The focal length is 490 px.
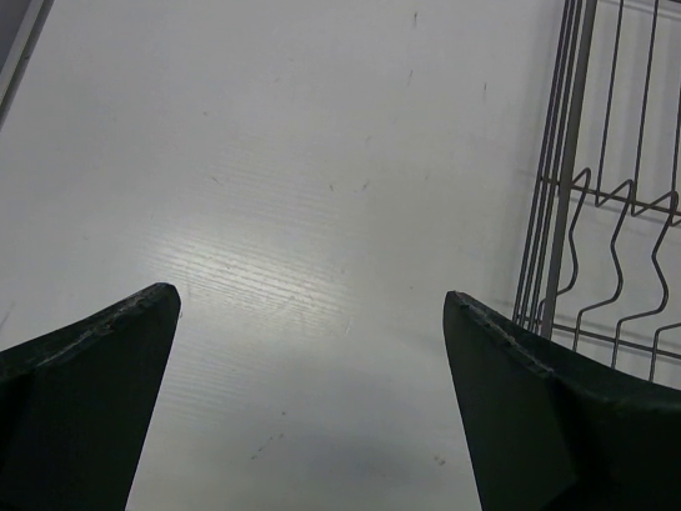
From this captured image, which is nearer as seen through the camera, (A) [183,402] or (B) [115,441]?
(B) [115,441]

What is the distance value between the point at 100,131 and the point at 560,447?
397 millimetres

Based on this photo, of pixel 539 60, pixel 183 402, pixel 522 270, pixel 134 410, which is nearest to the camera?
pixel 134 410

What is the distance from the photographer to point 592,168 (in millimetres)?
402

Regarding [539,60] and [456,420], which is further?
[539,60]

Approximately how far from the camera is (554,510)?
3.13 inches

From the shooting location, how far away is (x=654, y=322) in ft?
1.258

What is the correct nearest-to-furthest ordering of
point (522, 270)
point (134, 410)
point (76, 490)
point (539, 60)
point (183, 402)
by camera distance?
point (76, 490)
point (134, 410)
point (183, 402)
point (522, 270)
point (539, 60)

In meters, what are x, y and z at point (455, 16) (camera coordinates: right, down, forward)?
(0.099, -0.205, 0.418)

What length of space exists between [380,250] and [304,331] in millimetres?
85

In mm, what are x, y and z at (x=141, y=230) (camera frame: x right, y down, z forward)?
(-151, -19, 368)

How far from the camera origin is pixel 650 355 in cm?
37.9

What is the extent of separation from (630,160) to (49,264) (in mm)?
466

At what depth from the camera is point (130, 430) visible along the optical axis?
0.386 feet

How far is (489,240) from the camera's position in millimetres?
387

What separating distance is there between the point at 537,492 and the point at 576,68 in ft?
1.370

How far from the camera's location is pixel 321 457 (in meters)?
0.352

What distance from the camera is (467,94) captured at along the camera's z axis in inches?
16.02

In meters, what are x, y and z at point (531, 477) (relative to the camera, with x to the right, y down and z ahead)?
(0.033, 0.039, 0.087)

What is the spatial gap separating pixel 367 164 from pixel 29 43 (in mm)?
294

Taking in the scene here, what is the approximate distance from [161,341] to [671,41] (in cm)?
49.3

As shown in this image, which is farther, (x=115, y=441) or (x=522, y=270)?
(x=522, y=270)

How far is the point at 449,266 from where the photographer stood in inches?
15.03
